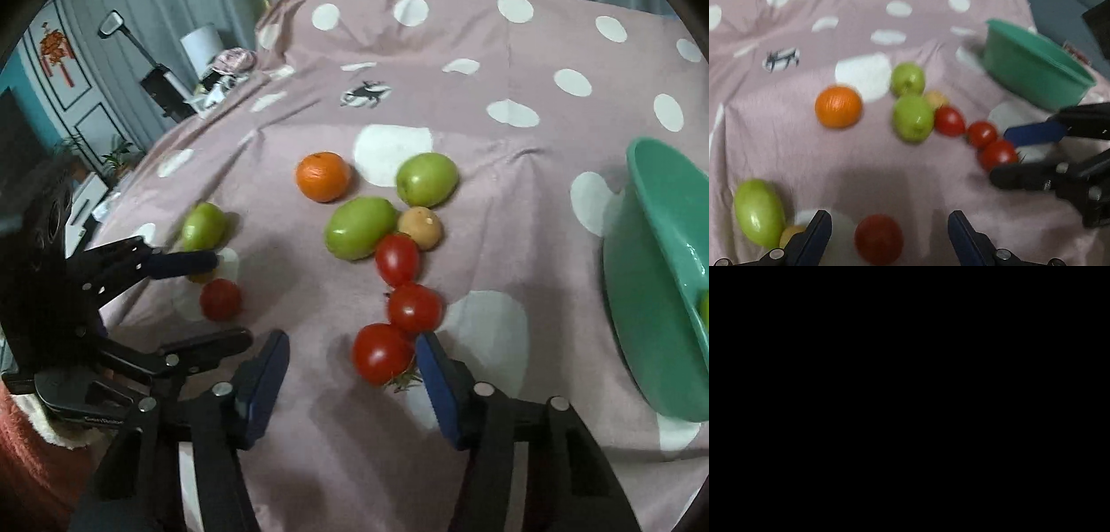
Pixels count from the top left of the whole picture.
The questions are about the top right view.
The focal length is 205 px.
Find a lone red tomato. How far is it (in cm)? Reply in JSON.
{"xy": [878, 238], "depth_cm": 10.5}
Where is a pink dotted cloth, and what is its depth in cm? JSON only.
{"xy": [857, 16], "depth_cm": 40.2}
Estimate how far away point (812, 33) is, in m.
0.359
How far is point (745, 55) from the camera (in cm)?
30.9
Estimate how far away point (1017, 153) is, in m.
0.157
